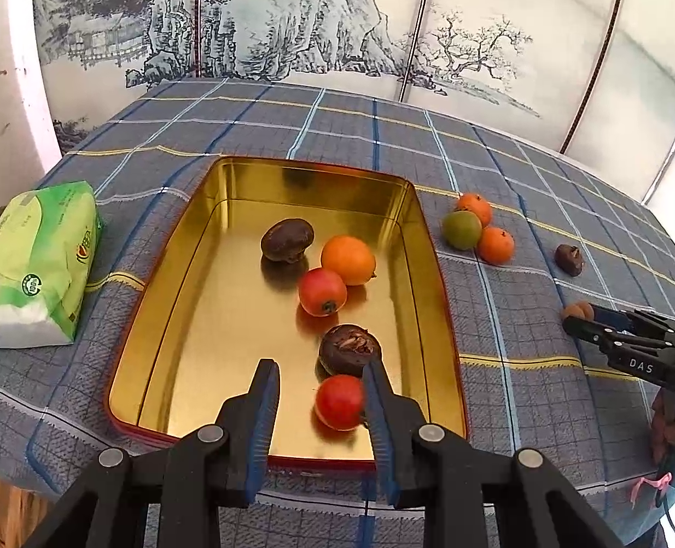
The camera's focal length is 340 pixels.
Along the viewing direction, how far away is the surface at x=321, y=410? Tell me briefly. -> The surface at x=321, y=410 has a depth from the camera of 17.4 centimeters.
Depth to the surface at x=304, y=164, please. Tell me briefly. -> The estimated depth of the surface at x=304, y=164 from the camera is 28.6 centimeters.
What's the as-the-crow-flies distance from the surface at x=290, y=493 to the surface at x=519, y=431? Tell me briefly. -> Measured point to point, the surface at x=290, y=493 and the surface at x=519, y=431 are 16.0 centimeters apart.
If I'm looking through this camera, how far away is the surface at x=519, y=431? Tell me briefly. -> Seen from the camera, the surface at x=519, y=431 lies at a depth of 19.4 centimeters.
